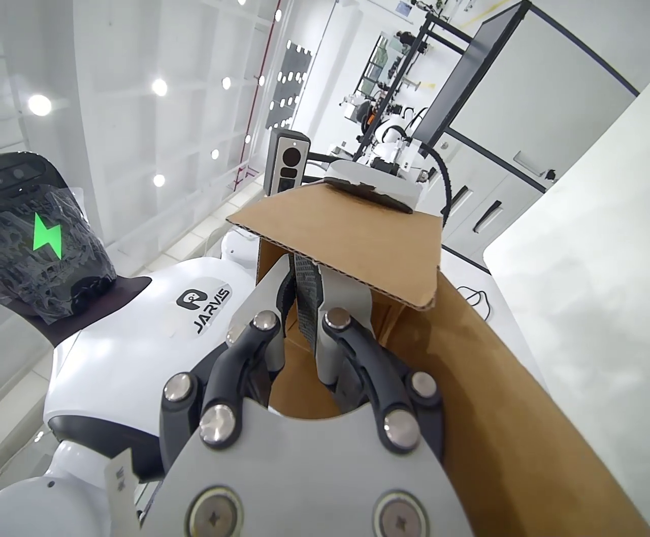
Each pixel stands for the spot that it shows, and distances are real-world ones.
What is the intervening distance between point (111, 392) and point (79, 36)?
442.8 centimetres

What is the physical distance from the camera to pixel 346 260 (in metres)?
0.09

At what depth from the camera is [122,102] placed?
3.37m

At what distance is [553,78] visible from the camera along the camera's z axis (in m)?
0.63

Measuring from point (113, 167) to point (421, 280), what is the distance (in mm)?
5062

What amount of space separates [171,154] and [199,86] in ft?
4.62

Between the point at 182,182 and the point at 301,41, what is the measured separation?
4471 mm

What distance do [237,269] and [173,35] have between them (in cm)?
519.9

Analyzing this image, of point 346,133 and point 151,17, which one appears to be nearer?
point 151,17

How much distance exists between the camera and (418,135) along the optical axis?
101.5 centimetres

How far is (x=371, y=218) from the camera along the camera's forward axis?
12.1cm

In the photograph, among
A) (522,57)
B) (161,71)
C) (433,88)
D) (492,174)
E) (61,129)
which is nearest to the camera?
(522,57)

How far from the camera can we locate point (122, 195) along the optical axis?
4.04 m

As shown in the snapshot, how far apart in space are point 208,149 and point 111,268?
5.97 meters

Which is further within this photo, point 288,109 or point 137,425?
point 288,109

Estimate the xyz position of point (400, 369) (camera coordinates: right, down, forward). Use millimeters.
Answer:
(27, 33, 75)

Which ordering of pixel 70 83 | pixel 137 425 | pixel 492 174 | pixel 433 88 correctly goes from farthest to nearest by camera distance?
pixel 433 88 > pixel 70 83 > pixel 492 174 > pixel 137 425

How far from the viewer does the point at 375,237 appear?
4.17 inches

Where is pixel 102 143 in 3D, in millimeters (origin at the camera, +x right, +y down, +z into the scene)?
(-3086, -1755, 3388)

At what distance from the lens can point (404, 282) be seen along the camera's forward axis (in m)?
0.08

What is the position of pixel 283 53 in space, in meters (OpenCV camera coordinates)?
(-0.752, -5.132, 5.689)

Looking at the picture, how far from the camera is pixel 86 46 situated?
8.586 ft

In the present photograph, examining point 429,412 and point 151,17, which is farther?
point 151,17
